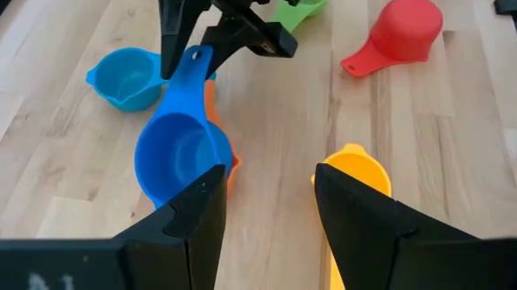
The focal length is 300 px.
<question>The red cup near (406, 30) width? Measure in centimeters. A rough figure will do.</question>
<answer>around 7 cm</answer>
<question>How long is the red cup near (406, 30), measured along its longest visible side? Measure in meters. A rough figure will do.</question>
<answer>around 0.10 m</answer>
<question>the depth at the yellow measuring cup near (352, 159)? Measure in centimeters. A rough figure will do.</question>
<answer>around 28 cm</answer>
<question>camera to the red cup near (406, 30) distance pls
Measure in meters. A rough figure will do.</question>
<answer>around 0.34 m</answer>
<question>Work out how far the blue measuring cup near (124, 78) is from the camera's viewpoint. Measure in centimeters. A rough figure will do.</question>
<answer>around 36 cm</answer>
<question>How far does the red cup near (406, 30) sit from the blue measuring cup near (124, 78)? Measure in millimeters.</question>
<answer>around 339 mm</answer>
